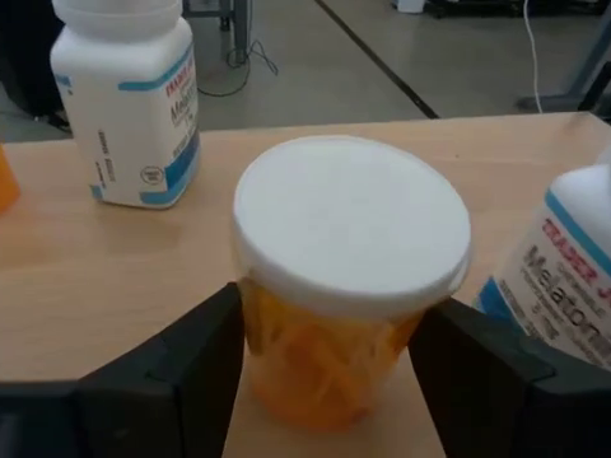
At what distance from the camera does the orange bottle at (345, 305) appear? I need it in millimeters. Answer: It's 71 millimeters away.
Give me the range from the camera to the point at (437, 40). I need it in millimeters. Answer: Approximately 3125 millimeters.
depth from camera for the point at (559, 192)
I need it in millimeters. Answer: The camera is 101 millimeters from the point at (559, 192).
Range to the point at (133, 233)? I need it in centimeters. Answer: Around 15.5 centimeters.
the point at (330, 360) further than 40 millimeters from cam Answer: yes
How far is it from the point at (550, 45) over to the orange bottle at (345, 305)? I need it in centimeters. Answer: It's about 391.5 centimeters.
